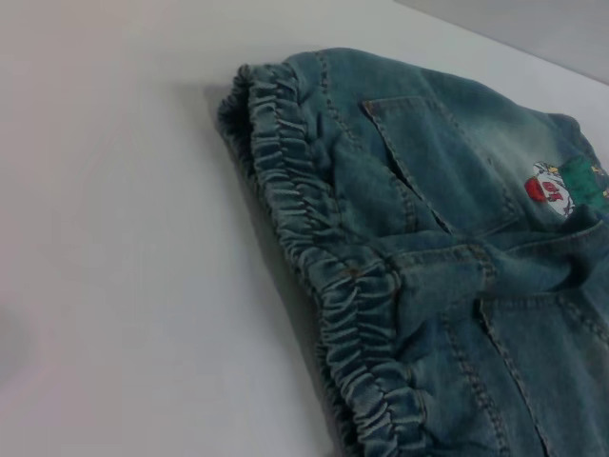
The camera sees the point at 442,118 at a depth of 46.8cm.
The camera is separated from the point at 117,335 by 23.5cm.
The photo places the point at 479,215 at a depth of 42.7cm.
